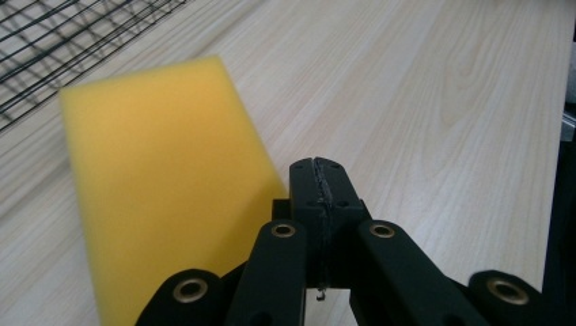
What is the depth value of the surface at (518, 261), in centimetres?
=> It's about 14.8 centimetres away.
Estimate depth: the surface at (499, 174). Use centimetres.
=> The camera is 17.0 centimetres from the surface at (499, 174).
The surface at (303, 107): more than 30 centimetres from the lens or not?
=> No
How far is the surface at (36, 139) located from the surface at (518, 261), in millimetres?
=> My estimate is 245 millimetres.
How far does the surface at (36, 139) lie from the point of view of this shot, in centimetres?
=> About 13.9 centimetres.
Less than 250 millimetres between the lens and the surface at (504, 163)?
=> Yes
